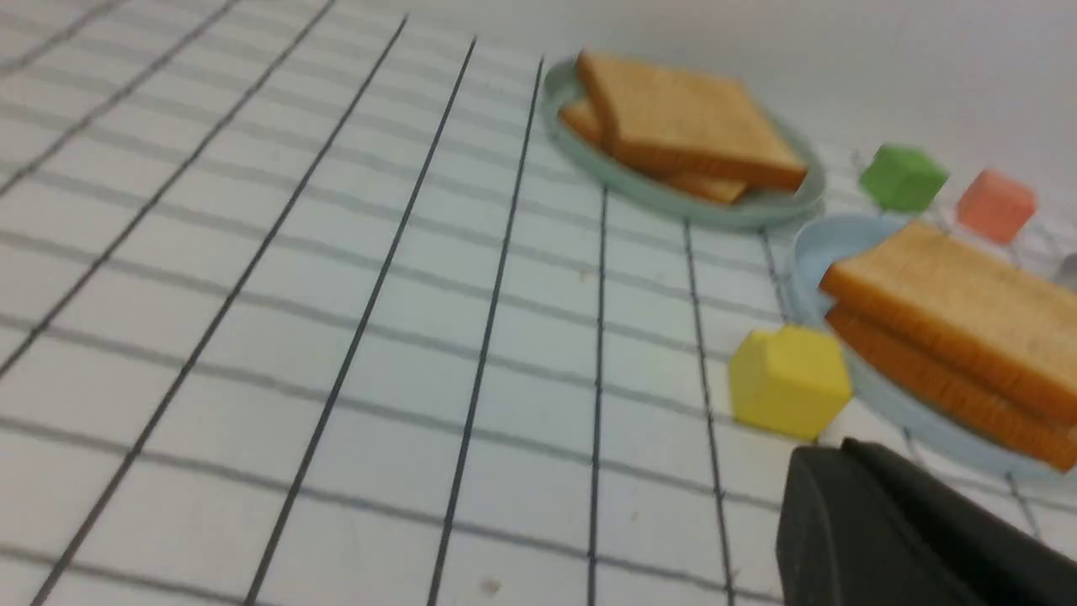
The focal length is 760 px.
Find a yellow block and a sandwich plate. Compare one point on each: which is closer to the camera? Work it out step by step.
Yellow block: pixel (786, 381), depth ≈ 29.6 cm
Sandwich plate: pixel (809, 252), depth ≈ 42.6 cm
Compare the depths: 29.6 < 42.6
Closer to the camera: yellow block
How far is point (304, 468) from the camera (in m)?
0.243
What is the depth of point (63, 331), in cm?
25.6
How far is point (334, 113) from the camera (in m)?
0.408
